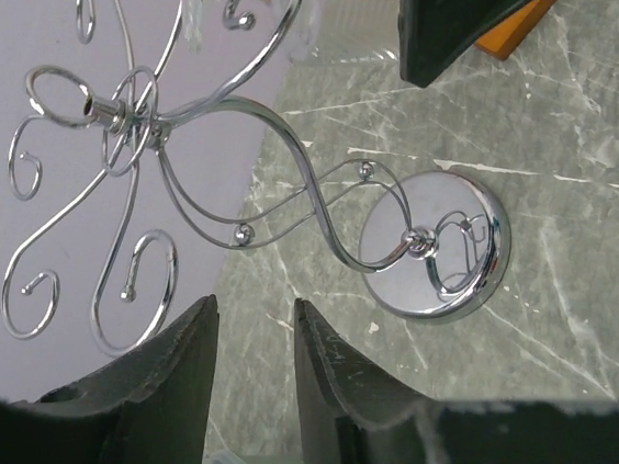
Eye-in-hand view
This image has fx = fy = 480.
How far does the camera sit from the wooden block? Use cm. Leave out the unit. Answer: 42
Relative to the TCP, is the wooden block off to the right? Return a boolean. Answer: true
